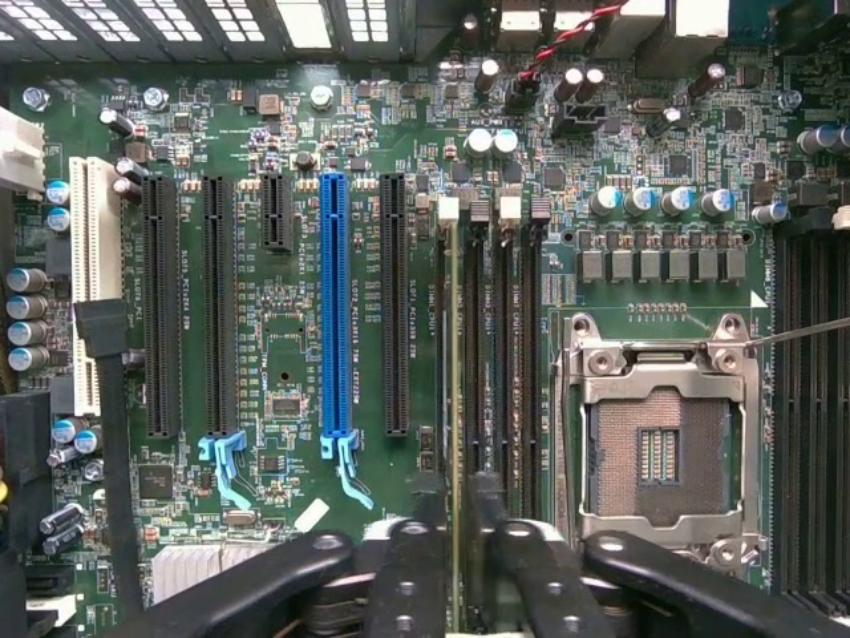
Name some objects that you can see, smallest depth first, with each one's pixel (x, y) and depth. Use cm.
1. black flat cable: [102, 326], 16.6 cm
2. black expansion slot: [218, 204], 17.7 cm
3. silver cylindrical capacitor: [21, 279], 17.7 cm
4. silver cylindrical capacitor: [19, 307], 17.8 cm
5. silver cylindrical capacitor: [32, 358], 17.8 cm
6. silver cylindrical capacitor: [31, 332], 17.9 cm
7. silver cylindrical capacitor: [486, 77], 17.9 cm
8. black expansion slot: [161, 281], 17.9 cm
9. silver cylindrical capacitor: [478, 142], 18.1 cm
10. black expansion slot: [275, 193], 18.1 cm
11. silver cylindrical capacitor: [606, 200], 18.2 cm
12. silver cylindrical capacitor: [679, 201], 18.2 cm
13. silver cylindrical capacitor: [638, 202], 18.3 cm
14. silver cylindrical capacitor: [717, 202], 18.3 cm
15. silver cylindrical capacitor: [71, 513], 18.4 cm
16. black expansion slot: [395, 251], 18.4 cm
17. silver cylindrical capacitor: [824, 137], 18.4 cm
18. silver cylindrical capacitor: [764, 214], 18.7 cm

